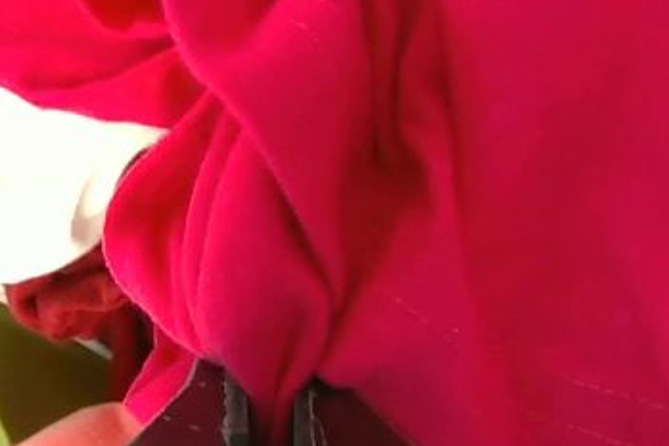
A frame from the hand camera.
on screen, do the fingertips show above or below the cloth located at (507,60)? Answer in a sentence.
The fingertips appear below the cloth located at (507,60) in the image.
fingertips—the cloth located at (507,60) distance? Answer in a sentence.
The cloth located at (507,60) is located 2.7 in from the end effector's fingertips.
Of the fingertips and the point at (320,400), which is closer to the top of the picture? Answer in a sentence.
The fingertips are closer to the top edge than the point at (320,400).
